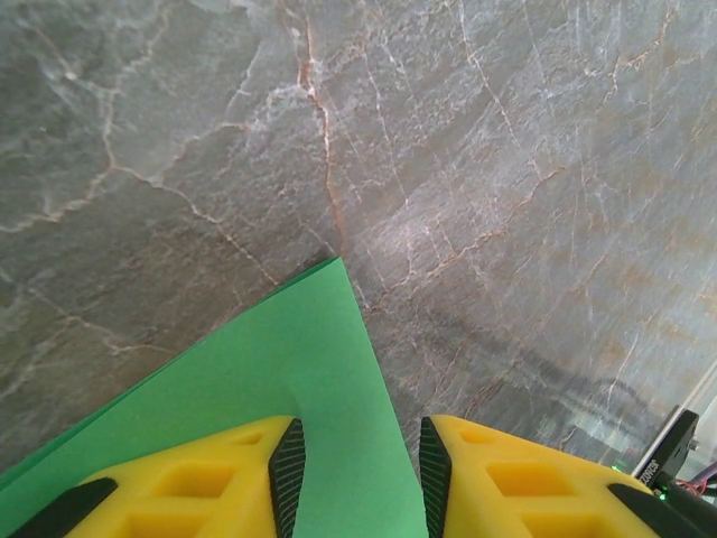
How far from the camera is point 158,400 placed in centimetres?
7.1

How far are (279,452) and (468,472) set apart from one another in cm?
3.1

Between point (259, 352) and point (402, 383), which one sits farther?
point (402, 383)

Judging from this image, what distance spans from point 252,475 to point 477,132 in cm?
8.4

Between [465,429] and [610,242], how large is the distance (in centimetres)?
12.5

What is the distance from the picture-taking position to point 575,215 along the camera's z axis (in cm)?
14.4

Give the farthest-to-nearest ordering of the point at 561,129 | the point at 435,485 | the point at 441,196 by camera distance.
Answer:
the point at 561,129
the point at 441,196
the point at 435,485

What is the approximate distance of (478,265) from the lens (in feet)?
0.385

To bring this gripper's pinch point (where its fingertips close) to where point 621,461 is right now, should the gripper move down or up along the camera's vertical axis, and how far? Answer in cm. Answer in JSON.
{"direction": "down", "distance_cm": 9.6}

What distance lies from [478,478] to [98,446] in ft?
0.189

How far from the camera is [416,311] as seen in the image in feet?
0.350

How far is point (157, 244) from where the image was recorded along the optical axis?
0.064 m

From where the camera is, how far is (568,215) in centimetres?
14.1

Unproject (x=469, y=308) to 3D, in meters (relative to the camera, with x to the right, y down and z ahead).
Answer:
(0.032, 0.011, 0.121)

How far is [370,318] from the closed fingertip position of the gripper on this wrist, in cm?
2.4

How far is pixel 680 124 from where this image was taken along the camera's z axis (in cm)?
17.8

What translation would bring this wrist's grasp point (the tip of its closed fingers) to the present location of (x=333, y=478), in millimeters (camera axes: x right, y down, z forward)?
(-6, 15, 11)

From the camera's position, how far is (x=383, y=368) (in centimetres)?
10.5

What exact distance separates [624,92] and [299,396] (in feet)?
0.451

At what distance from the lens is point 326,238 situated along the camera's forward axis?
8.3 centimetres

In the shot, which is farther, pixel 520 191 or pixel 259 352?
pixel 520 191

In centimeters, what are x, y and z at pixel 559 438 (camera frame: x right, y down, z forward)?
(9.5, 7.8, 20.2)

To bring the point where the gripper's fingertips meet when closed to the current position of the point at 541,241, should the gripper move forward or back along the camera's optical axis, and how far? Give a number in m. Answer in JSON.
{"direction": "forward", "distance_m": 0.041}

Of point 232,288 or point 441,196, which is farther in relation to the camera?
point 441,196

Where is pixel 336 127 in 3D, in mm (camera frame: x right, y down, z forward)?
(-3, -25, 77)

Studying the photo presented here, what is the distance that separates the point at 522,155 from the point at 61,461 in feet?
0.381

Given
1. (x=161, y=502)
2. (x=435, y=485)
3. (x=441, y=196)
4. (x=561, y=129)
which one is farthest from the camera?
(x=561, y=129)
